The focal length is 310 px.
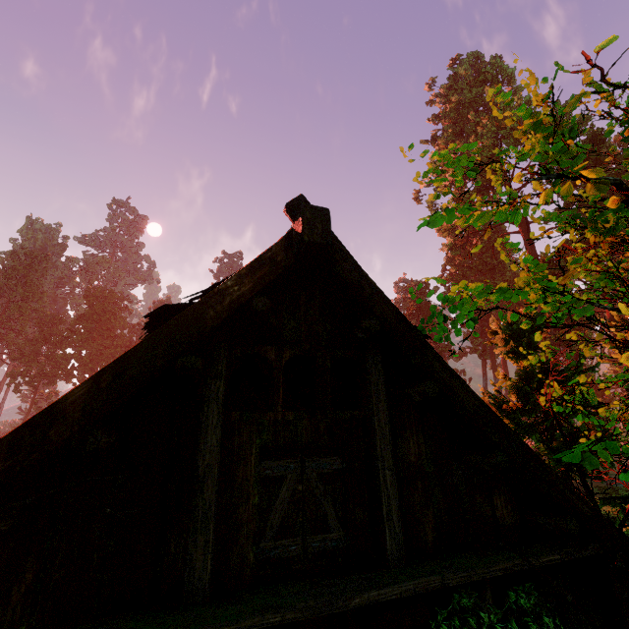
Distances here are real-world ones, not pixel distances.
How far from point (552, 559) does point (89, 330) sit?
64367mm

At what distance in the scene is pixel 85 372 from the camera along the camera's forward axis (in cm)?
5181

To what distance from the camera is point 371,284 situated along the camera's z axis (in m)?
4.15

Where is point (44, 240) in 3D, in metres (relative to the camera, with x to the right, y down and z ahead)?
(-63.10, -17.36, 73.56)

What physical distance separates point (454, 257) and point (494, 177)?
49995 mm

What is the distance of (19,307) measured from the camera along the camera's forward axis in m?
50.1

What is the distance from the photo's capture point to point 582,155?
2611mm

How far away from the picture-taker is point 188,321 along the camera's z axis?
3.24 m

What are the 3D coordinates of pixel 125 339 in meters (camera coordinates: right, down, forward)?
(-35.47, 4.70, 58.97)

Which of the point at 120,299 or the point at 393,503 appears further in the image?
the point at 120,299

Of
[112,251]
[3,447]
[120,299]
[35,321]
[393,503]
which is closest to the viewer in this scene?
[3,447]

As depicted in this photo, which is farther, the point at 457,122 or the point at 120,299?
the point at 120,299

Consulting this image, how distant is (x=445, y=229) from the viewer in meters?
41.0

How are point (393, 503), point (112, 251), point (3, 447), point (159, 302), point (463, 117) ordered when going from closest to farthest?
point (3, 447) → point (393, 503) → point (463, 117) → point (159, 302) → point (112, 251)

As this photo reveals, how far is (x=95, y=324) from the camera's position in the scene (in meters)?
57.0

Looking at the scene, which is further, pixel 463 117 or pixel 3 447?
pixel 463 117

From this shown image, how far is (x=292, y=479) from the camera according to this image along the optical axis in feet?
11.7

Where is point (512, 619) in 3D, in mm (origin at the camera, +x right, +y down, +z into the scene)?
(2097, 3231, 3330)

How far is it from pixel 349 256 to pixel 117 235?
8799cm

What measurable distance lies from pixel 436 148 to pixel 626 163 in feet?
154

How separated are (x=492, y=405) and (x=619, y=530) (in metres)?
7.54

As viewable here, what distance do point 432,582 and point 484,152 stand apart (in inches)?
1542

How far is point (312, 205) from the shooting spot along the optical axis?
12.8 ft
